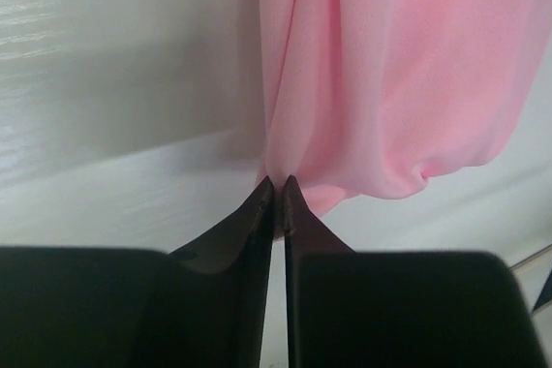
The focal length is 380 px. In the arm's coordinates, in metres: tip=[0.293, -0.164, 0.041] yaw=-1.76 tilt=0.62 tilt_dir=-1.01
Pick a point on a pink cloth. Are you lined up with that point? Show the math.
Pink cloth: at (408, 14)
Going straight down, the gripper lands at: (247, 146)
Gap right in the image: about 0.078 m
Gap up in the image: about 0.055 m
Image right, in the arm's axes = (cos(yaw), sin(yaw)) = (cos(-1.76), sin(-1.76)) = (-0.188, -0.982)
Image up, in the arm's axes = (-sin(yaw), cos(yaw)) = (0.982, -0.188)
Move = gap right * image right + gap up * image up = 0.078 * (-0.188, -0.982) + 0.055 * (0.982, -0.188) = (0.039, -0.087) m
Target = tip + move = (0.293, -0.164) + (0.039, -0.087) = (0.332, -0.251) m
Distance to move = sqrt(0.039^2 + (-0.087)^2) = 0.095 m
Lined up (within 0.02 m)? 0.095 >= 0.02, so no
